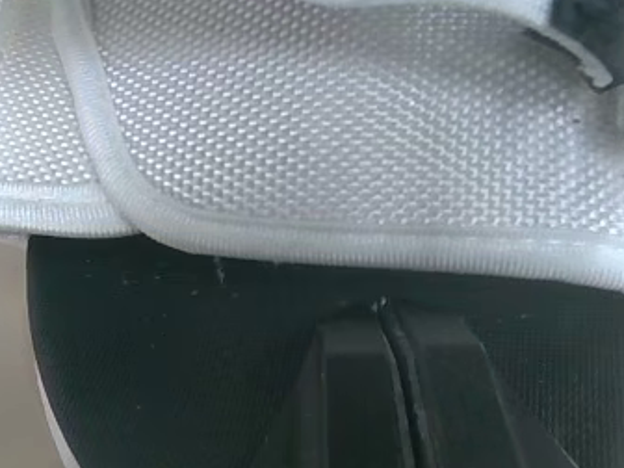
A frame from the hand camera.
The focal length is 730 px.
* **distance from camera to the spot at pixel 615,82:** 8.6 centimetres.
* **the spot at pixel 615,82 ↔ the spot at pixel 312,101 distance:** 3.7 centimetres.
* **the spot at pixel 182,103 ↔ the spot at pixel 116,429 distance:** 4.6 centimetres.
* **the spot at pixel 556,366 distance from viewpoint:** 9.2 centimetres.
* **sensor-to-spot at pixel 359,73 distance:** 9.6 centimetres.
* **the spot at pixel 116,429 range from camera:** 10.0 centimetres.
